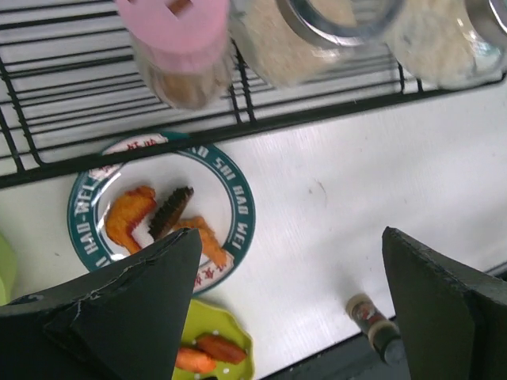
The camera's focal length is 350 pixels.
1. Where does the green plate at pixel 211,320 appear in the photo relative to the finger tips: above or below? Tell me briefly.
In the photo, the green plate at pixel 211,320 is below the finger tips.
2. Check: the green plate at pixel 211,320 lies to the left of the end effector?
yes
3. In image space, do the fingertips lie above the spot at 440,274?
Yes.
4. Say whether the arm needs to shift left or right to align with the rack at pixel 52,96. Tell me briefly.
That's left.
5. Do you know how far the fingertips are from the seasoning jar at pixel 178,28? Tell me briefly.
The gap is 101 millimetres.
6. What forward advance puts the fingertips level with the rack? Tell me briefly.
Roughly 216 millimetres.
